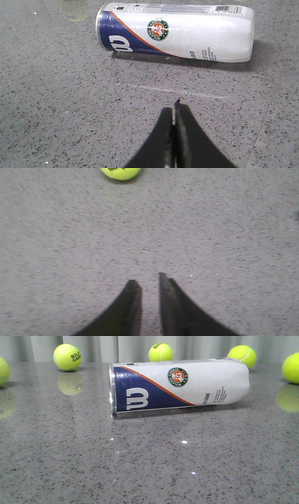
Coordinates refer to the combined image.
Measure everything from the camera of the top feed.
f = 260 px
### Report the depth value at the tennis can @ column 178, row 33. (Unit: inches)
Roughly 13.4 in from the viewpoint.

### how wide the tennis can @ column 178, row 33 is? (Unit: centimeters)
The tennis can @ column 178, row 33: about 7.1 cm.

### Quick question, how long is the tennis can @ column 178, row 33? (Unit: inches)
Maybe 8.4 in.

